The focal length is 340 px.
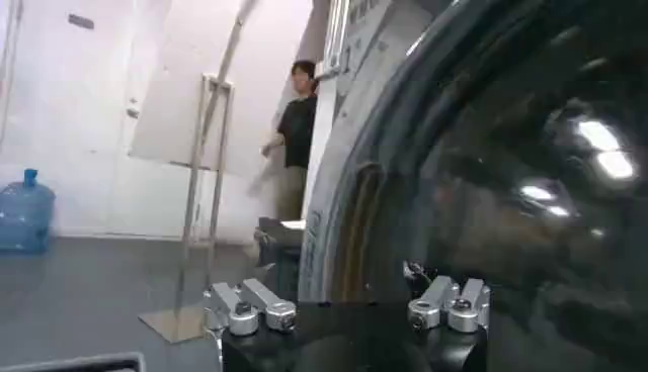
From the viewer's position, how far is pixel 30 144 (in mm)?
2495

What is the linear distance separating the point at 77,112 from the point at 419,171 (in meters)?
3.166

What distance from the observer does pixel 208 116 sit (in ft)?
4.562

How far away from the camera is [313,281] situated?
0.343 meters

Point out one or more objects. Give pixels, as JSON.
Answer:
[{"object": "glass", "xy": [505, 183]}]

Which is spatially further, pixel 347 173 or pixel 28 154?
pixel 28 154

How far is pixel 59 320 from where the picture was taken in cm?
128.3

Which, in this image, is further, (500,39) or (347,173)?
(347,173)

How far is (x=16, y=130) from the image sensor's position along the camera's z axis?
2441 mm

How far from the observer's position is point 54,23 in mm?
2487

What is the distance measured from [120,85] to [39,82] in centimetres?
52.0

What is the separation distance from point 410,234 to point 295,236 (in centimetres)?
129.1

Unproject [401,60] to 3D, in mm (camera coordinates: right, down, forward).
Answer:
(59, -107, 270)

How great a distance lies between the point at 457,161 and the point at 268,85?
4.571 ft

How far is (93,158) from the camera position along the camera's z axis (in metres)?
2.704

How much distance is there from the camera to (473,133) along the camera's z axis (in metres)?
0.273

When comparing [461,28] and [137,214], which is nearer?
[461,28]

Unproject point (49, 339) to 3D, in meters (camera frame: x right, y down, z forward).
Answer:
(-0.965, 0.507, 1.149)
